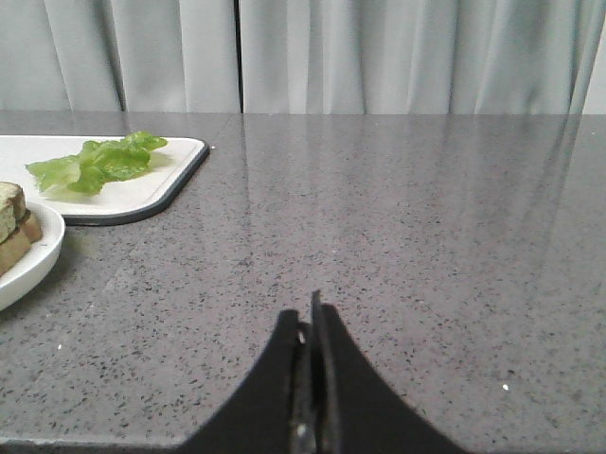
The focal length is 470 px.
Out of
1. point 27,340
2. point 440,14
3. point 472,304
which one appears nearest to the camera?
point 27,340

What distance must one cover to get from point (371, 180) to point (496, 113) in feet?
1.305

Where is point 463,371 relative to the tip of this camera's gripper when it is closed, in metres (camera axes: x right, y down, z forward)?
(0.078, 0.045, 0.115)

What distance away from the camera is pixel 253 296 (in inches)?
11.37

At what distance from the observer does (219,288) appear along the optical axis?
296 mm

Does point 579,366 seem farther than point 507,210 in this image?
No

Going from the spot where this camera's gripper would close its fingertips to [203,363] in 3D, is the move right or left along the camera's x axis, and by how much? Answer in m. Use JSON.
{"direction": "left", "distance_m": 0.052}

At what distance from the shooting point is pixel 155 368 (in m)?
0.232

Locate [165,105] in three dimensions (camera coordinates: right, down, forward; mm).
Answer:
(-222, -183, 773)

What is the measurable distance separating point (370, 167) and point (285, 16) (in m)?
0.324

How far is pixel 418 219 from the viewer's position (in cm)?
39.2

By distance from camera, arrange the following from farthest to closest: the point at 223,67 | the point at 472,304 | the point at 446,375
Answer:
1. the point at 223,67
2. the point at 472,304
3. the point at 446,375

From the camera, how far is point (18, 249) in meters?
0.318

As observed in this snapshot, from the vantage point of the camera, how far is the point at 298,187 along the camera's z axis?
46.1 cm

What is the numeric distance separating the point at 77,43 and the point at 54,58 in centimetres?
4.8

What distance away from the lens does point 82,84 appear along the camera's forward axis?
2.457ft

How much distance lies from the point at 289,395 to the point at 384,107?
2.396ft

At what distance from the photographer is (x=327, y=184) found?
1.532 feet

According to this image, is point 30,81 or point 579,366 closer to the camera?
point 579,366

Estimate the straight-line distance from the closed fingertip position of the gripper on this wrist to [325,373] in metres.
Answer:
0.034

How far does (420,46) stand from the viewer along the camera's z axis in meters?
0.706

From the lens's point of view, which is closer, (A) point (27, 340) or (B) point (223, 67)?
(A) point (27, 340)

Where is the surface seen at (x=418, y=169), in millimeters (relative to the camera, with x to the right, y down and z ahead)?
(129, -51, 510)

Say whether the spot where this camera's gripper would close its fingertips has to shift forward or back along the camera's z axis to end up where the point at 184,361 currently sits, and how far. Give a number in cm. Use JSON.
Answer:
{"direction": "forward", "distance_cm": 12.0}

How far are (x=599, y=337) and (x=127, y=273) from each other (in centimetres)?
28.5

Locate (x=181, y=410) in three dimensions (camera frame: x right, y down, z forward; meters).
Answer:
(-0.053, 0.086, 0.209)

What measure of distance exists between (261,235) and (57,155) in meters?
0.307
